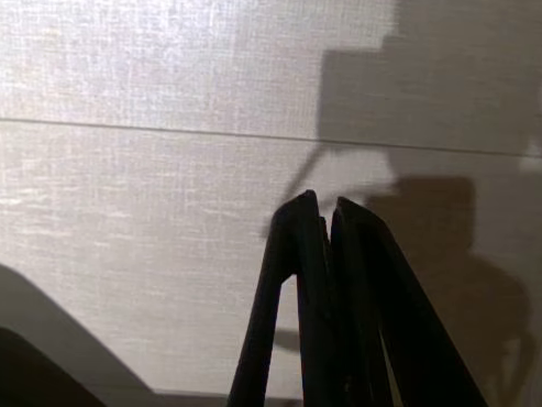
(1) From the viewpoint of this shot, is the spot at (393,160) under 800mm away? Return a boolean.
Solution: true
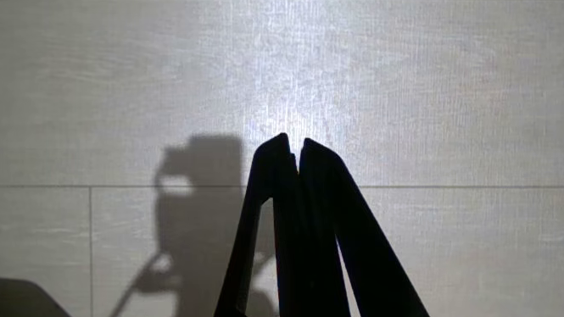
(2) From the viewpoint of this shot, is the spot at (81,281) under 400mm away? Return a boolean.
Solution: false
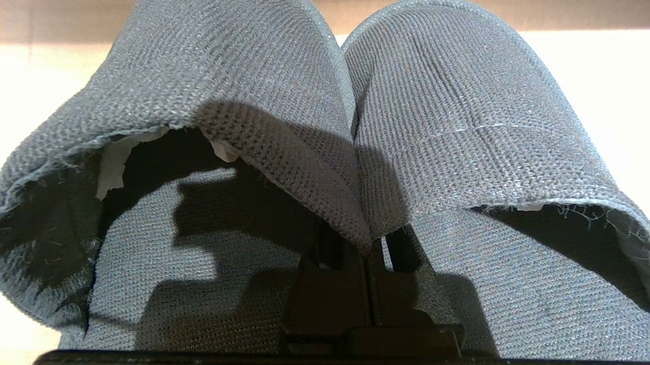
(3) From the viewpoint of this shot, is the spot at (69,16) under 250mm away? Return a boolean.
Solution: false
